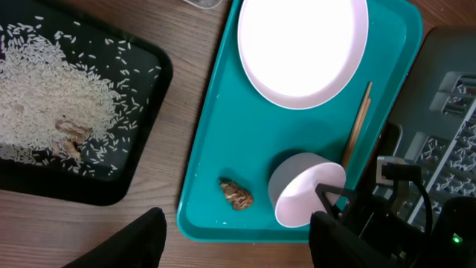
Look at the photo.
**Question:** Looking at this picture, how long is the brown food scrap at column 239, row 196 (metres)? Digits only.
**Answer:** 0.052

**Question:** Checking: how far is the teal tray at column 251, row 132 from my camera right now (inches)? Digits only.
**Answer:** 13.5

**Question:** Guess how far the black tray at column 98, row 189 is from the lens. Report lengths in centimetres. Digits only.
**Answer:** 28.9

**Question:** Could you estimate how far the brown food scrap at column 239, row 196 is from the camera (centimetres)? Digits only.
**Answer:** 33.9

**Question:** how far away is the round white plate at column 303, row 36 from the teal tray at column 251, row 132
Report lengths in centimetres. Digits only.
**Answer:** 14.5

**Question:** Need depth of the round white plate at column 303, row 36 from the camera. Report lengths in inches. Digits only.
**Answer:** 12.4

